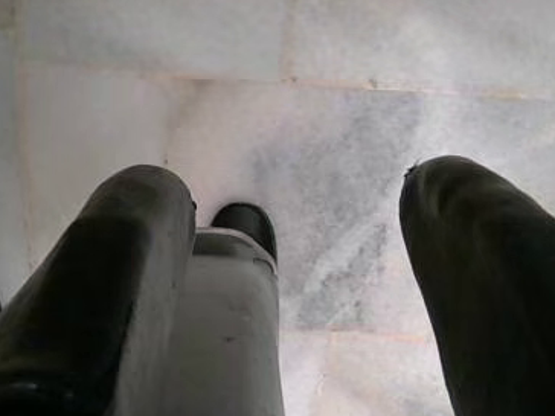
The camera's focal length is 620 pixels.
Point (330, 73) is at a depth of 61.9 cm.
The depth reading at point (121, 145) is 62.5 cm.
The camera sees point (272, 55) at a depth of 62.0 cm.
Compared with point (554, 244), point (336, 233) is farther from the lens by 55.7 cm.
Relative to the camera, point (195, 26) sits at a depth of 62.0 cm.
